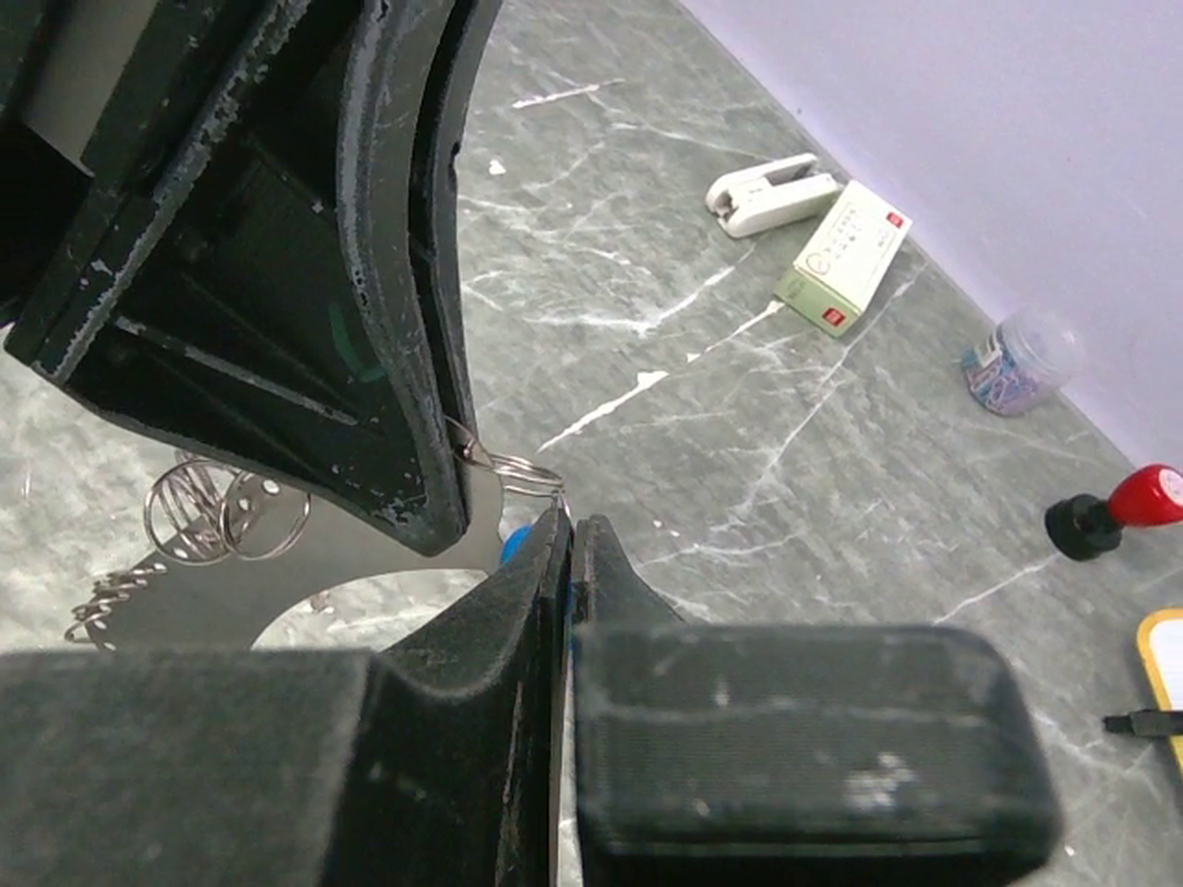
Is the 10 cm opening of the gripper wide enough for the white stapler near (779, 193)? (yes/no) Yes.
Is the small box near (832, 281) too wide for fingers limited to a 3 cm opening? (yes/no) Yes.
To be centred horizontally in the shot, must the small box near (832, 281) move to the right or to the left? Left.
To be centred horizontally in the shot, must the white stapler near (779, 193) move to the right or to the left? Left.
